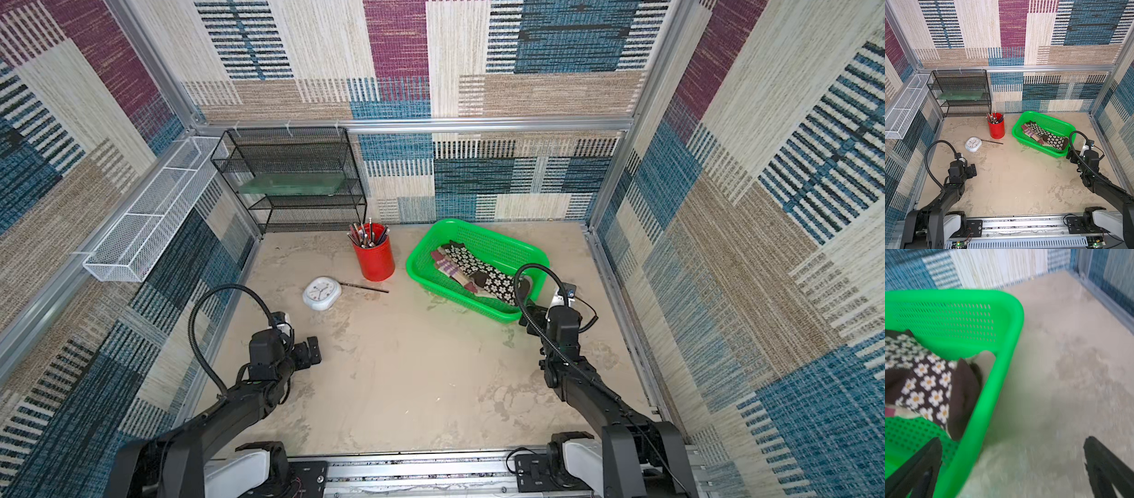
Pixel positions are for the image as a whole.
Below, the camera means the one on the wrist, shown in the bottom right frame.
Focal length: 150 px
The green basket at <1005, 358> lies ahead of the gripper tips, along the gripper axis, by 3.0 inches.
From the hand's current position, the flowered sock at <925, 382> is to the left.
The sideways correction needed to align the end effector with the green basket at <1005, 358> is 0.4 inches left.
In the eye-in-hand camera, the up/down gap between the gripper's aim and the green basket at <1005, 358> is 0.8 inches up.
Along where the gripper points, the separation between its tips and the flowered sock at <925, 382> is 4.4 inches.
